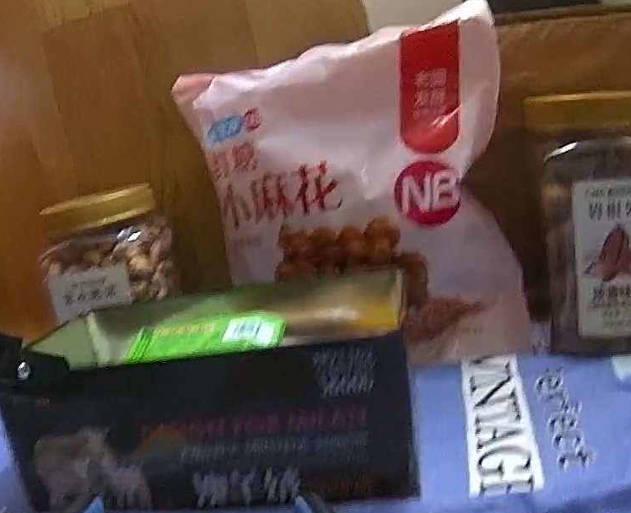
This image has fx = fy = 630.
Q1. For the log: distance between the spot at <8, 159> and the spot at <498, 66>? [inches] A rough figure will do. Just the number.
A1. 15

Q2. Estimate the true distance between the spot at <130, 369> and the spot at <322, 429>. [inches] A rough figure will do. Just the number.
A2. 3

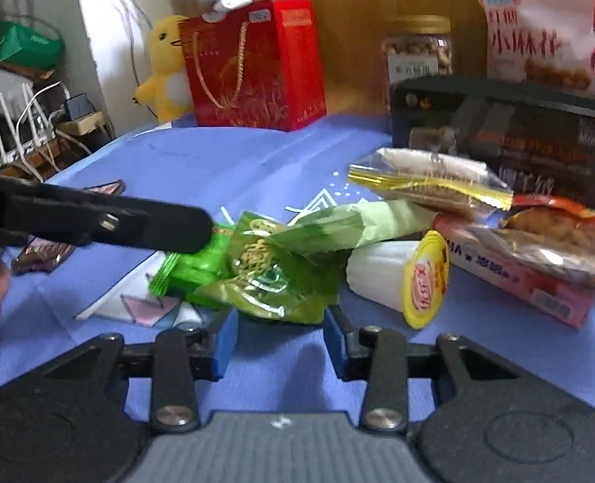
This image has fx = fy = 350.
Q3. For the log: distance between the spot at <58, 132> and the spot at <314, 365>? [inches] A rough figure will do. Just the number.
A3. 33

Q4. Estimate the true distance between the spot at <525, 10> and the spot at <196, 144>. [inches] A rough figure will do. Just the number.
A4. 17

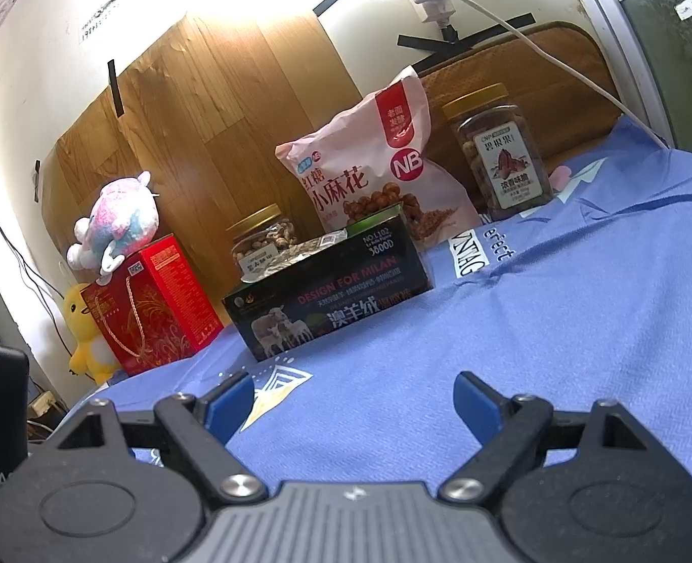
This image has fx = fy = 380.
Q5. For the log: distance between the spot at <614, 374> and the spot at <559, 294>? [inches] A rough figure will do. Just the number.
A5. 4

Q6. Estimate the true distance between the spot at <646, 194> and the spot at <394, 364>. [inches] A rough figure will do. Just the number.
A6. 11

